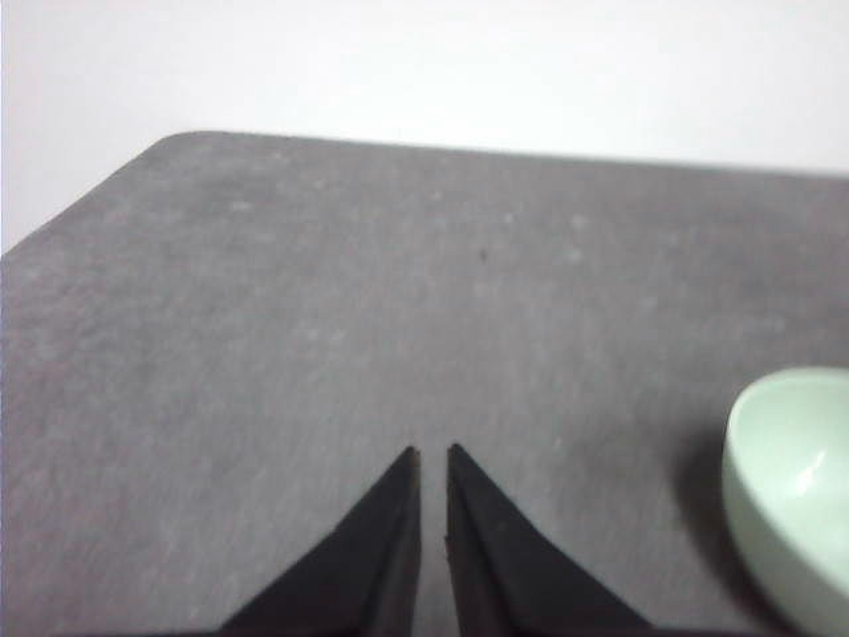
1. By how much, and which way, is the bowl at (x=785, y=457) off to the side of the gripper?
Right: 0.163 metres.
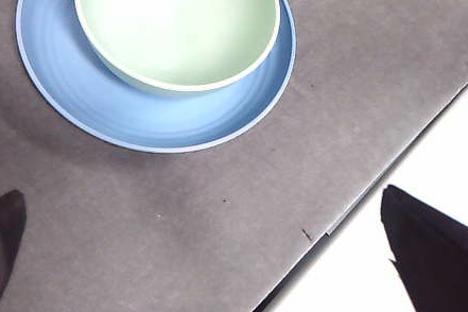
2. By how much, and which way, is the bowl at (x=177, y=5) off to the side of the gripper?
Left: 0.023 metres.
